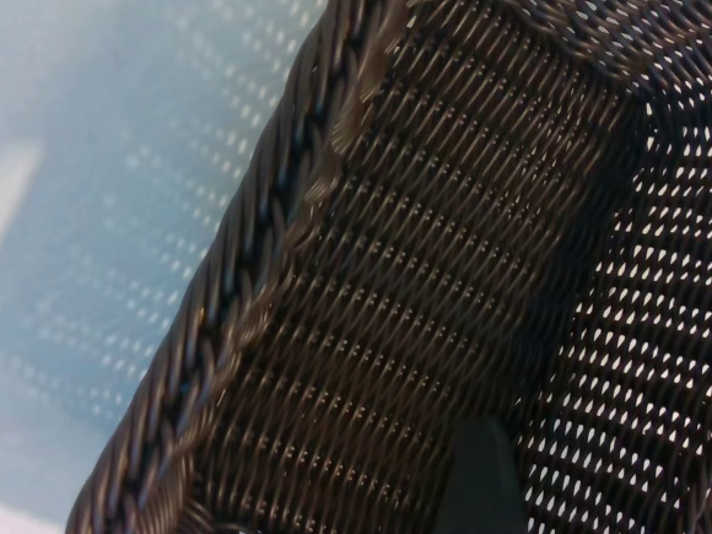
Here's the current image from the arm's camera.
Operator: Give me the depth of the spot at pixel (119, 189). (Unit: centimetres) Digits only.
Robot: 23.7
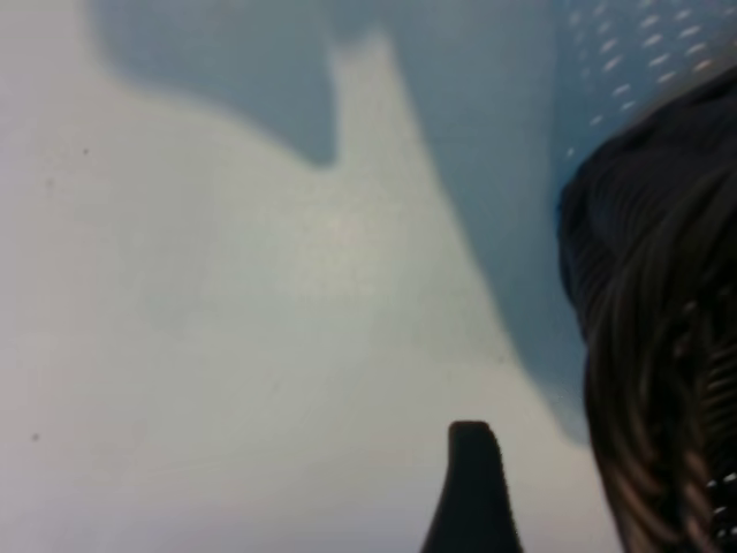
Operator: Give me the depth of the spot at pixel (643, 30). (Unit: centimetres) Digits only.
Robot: 14.6
